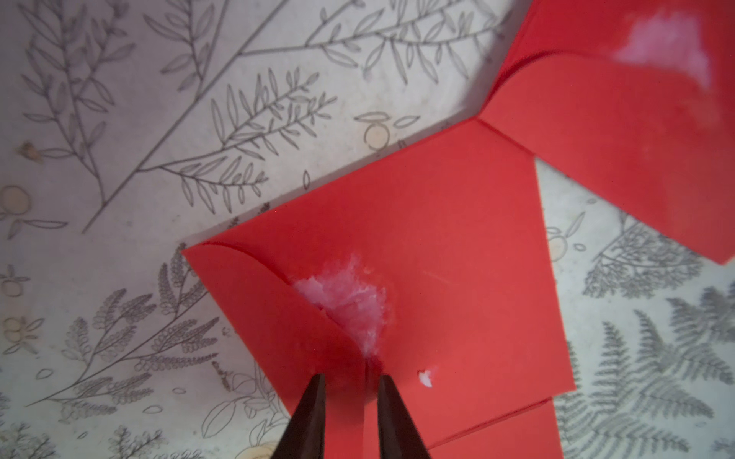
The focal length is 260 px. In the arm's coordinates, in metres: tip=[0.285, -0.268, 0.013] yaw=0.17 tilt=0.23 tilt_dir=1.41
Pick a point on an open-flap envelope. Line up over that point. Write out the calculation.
Open-flap envelope: at (391, 274)
Spot straight below the gripper: (358, 383)
Gap right in the picture ~ 0.011 m
Gap up in the picture ~ 0.040 m
Picture right, in the arm's axes = (cos(yaw), sin(yaw)) = (cos(0.17), sin(0.17)) = (0.986, 0.169)
Picture up, in the arm's axes = (-sin(yaw), cos(yaw)) = (-0.169, 0.986)
Move = gap right * picture right + gap up * picture up = 0.011 * (0.986, 0.169) + 0.040 * (-0.169, 0.986) = (0.004, 0.041) m
New position = tip + move = (0.285, -0.268) + (0.004, 0.041) = (0.289, -0.227) m
Length of the move = sqrt(0.004**2 + 0.041**2) = 0.041 m
Lined up before the move (within 0.02 m)? 0.041 >= 0.02, so no
